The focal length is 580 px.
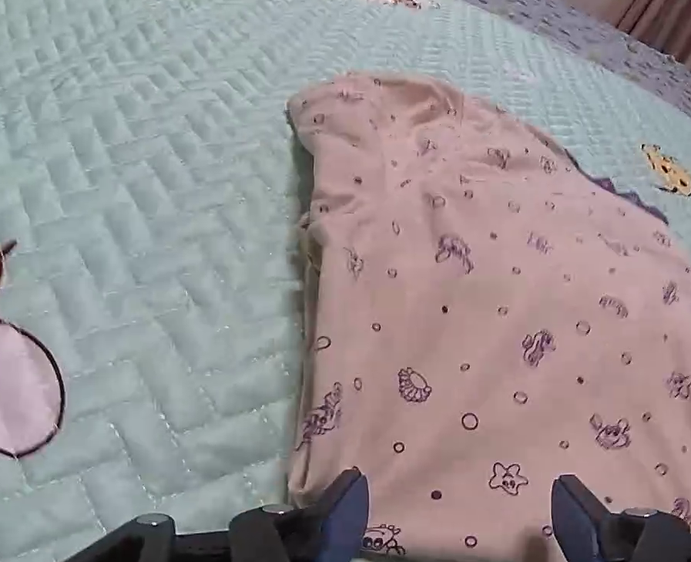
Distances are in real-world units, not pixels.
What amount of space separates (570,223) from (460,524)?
0.629 feet

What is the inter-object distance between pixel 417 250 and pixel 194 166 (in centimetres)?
11.8

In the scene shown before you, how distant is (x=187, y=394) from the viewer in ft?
0.590

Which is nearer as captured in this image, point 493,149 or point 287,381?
point 287,381

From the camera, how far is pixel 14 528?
12.8cm

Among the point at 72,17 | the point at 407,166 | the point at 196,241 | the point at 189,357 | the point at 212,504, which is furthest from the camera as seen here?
the point at 72,17

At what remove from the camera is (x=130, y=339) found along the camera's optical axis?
0.618 feet

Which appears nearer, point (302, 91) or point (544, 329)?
point (544, 329)

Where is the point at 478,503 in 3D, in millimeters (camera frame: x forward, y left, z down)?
(172, -41, 71)

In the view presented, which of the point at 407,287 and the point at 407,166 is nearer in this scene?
the point at 407,287

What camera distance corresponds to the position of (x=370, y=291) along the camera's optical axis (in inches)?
8.55

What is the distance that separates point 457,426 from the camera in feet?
0.624

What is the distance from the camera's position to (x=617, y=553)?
0.306ft

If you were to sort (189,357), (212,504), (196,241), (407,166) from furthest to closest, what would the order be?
(407,166), (196,241), (189,357), (212,504)

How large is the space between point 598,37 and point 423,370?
128.3cm

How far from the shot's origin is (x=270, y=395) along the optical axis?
0.622 ft

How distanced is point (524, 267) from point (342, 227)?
83mm

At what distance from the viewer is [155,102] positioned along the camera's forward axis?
0.307 metres

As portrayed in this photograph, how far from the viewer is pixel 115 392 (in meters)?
0.171

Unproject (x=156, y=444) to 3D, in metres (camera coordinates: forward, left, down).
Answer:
(0.163, 0.058, 0.047)

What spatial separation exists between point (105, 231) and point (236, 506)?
0.414ft

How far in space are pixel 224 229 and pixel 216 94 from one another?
0.130 meters

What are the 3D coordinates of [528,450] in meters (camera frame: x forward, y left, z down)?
(0.190, -0.064, 0.060)
